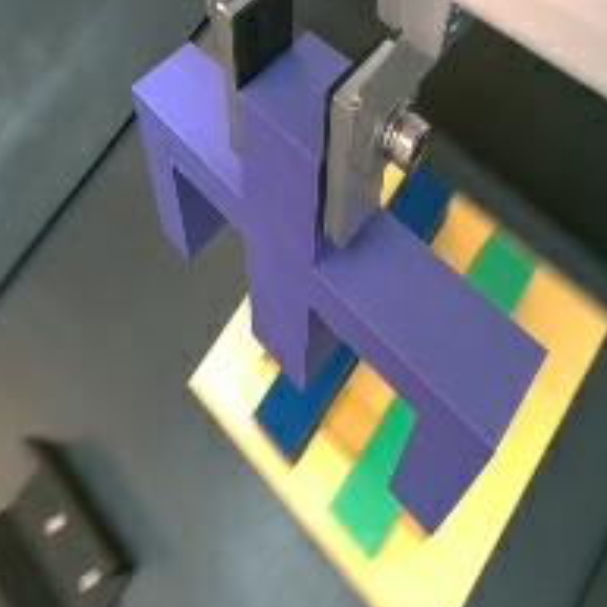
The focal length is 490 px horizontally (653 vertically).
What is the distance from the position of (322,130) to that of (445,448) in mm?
78

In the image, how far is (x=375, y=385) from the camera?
15.08 inches

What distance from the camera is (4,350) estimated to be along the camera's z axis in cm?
48.1

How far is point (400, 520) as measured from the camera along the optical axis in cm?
35.8

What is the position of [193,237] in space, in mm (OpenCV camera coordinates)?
(-52, -23, 227)

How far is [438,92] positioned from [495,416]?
378 mm

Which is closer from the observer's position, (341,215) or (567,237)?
(341,215)

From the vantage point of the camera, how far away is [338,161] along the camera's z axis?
12.2cm

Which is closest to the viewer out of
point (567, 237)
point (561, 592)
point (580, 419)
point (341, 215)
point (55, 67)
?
point (341, 215)

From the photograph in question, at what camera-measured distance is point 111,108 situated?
1.700ft

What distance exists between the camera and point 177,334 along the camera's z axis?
0.467 meters

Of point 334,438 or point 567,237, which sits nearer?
point 334,438

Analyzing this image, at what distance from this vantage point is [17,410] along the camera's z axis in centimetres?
46.4

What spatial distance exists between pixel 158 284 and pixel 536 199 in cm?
35.9

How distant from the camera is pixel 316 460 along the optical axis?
375 millimetres

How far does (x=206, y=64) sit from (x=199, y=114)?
0.023 m

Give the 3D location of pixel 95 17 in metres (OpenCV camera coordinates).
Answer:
(-0.221, -0.229, 0.497)

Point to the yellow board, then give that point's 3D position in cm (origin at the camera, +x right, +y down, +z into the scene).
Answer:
(564, 369), at (19.1, 3.6, 37.2)
